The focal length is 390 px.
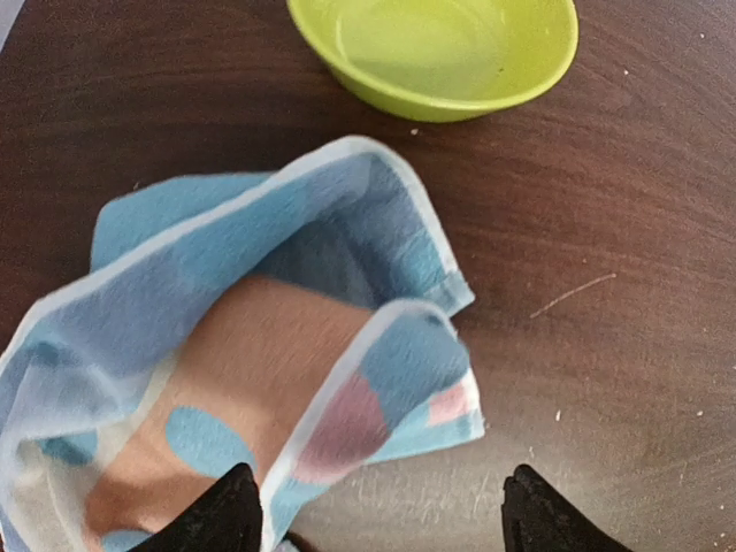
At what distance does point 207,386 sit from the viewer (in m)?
0.132

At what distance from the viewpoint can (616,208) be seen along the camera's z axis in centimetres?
17.4

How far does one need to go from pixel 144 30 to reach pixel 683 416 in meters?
0.387

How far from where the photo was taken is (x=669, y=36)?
179 millimetres

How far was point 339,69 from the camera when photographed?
0.111 m

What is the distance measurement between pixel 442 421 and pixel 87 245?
18.6 cm

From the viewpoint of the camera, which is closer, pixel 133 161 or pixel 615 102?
pixel 133 161

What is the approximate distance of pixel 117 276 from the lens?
108mm

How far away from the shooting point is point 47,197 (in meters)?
0.147

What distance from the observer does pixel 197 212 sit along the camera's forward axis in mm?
114

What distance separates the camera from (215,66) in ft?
0.507

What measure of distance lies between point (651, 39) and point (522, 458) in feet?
0.898

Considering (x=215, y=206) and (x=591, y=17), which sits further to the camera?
(x=591, y=17)

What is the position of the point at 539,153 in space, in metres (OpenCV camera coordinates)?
(0.079, -0.065, 0.169)

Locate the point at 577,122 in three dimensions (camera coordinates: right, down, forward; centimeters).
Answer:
(10.4, -8.6, 17.1)

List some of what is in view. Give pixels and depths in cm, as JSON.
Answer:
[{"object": "green bowl", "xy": [437, 58], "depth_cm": 15.7}]

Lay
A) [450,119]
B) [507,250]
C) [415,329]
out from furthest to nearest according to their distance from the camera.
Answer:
[507,250], [450,119], [415,329]

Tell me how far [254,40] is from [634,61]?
0.722 feet
